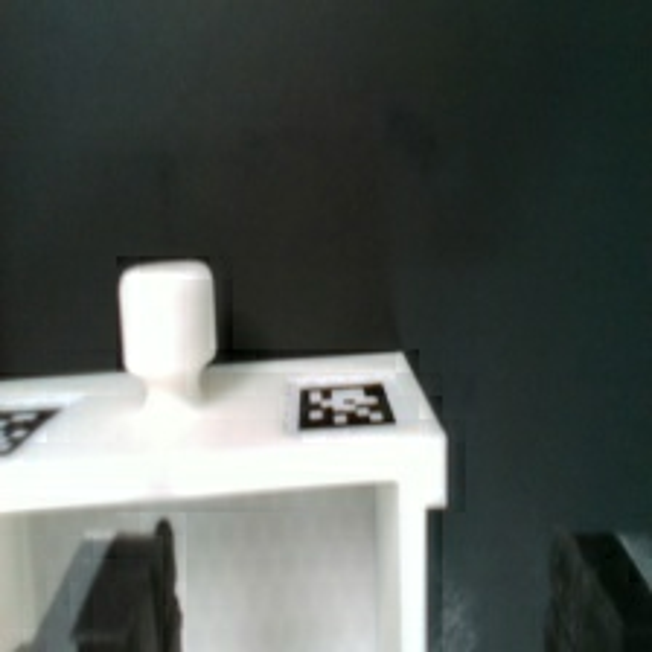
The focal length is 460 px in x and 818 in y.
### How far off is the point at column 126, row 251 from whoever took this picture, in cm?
It's 12.3 centimeters away.

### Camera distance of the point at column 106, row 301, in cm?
It's 12.4 centimeters away.

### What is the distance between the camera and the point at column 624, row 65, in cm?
12.1 centimeters, roughly.

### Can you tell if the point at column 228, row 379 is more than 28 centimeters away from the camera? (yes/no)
No

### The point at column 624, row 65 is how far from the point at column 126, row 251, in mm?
135 millimeters

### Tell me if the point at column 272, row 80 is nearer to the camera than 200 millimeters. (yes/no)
Yes

